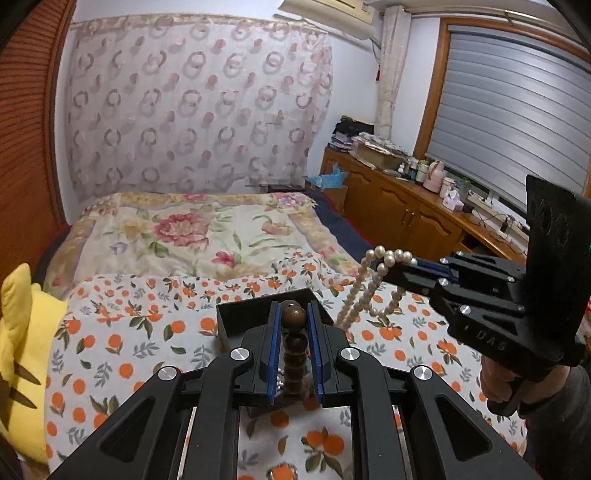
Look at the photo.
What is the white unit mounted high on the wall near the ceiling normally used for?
It is an air conditioner, normally used to cool the room.
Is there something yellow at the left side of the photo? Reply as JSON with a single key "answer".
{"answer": "yes"}
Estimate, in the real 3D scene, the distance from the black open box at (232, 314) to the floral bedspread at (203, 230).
80.2 cm
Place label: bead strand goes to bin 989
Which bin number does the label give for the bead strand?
The label says the bead strand goes to bin 989.
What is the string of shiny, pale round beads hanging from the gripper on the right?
A pearl-like bead strand
